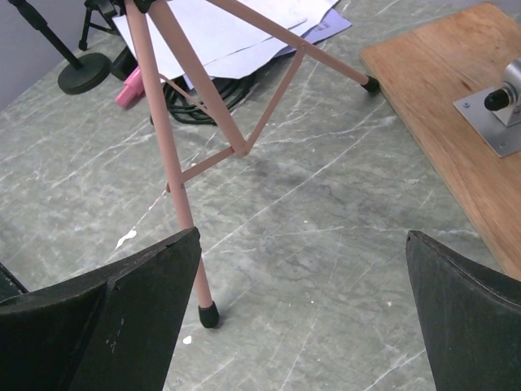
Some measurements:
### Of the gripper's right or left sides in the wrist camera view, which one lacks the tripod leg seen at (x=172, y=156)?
right

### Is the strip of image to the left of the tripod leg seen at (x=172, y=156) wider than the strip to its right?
no

